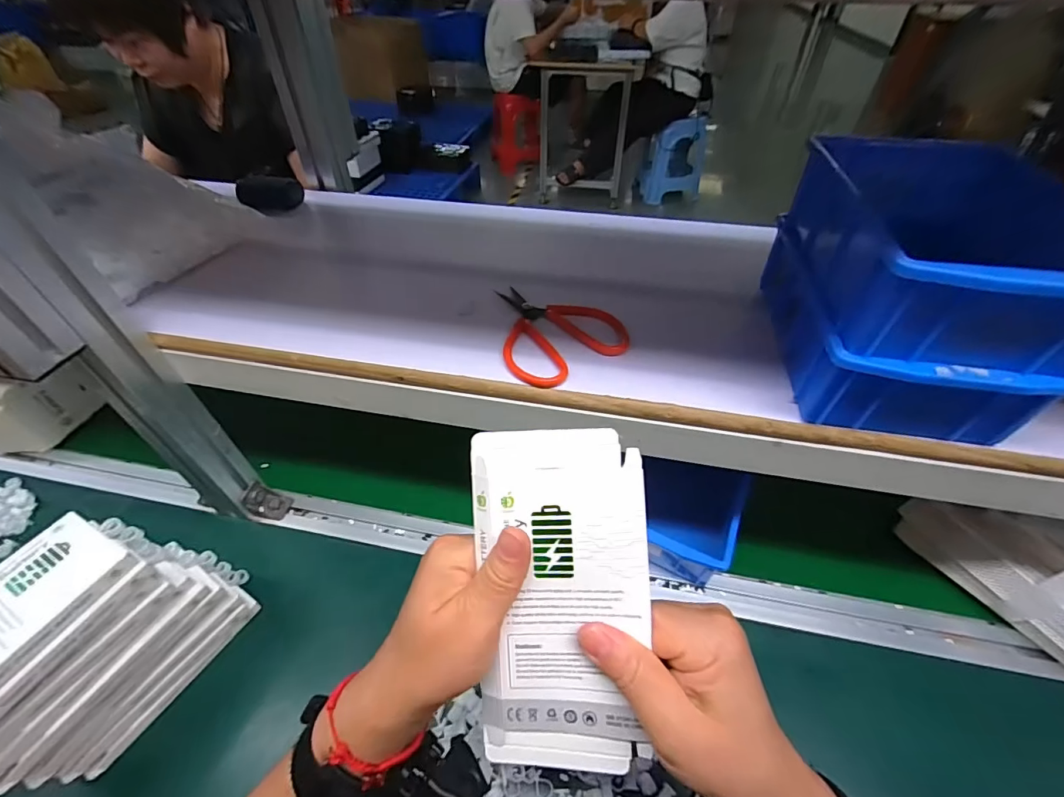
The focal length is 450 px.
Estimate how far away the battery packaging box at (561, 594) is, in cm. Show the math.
Edge pixels: (556, 429), (572, 770)
Real size ≈ 17.3 cm
Apparent size = sqrt((572 - 556)^2 + (770 - 429)^2) = 341 px
Depth = focal length * real size / apparent size = 450 * 17.3 / 341 = 22.8 cm
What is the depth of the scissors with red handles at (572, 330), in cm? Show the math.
Edge pixels: (497, 295), (626, 328)
Real size ≈ 10.9 cm
Apparent size = sqrt((626 - 497)^2 + (328 - 295)^2) = 133 px
Depth = focal length * real size / apparent size = 450 * 10.9 / 133 = 36.9 cm
